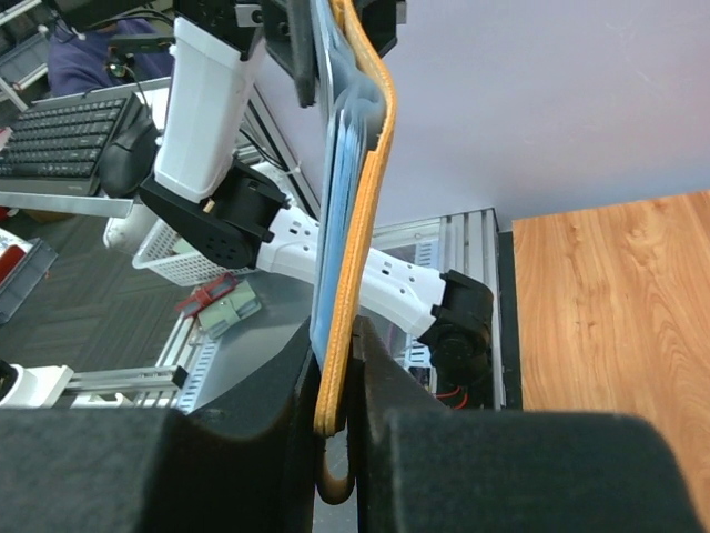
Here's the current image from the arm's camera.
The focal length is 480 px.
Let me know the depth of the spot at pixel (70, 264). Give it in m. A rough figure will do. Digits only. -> 3.20
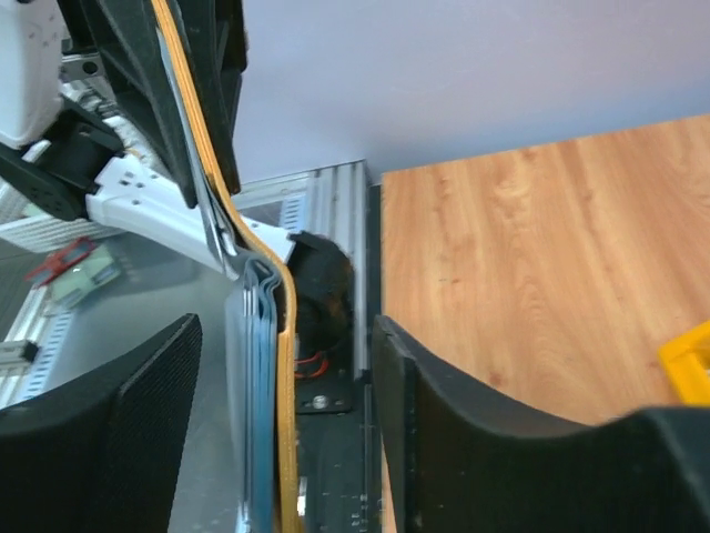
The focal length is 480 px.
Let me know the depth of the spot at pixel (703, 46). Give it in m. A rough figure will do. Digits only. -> 0.62
